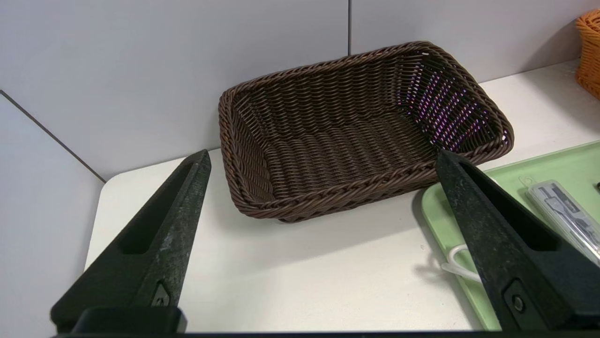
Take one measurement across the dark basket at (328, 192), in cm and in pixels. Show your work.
Real size ≈ 29.9 cm
Edge pixels: (223, 162), (490, 98)
Size in pixels = √((490 - 223)² + (162 - 98)²) = 275 px
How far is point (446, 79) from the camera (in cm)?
37.9
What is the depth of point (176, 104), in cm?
40.0
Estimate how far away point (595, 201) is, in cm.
34.5
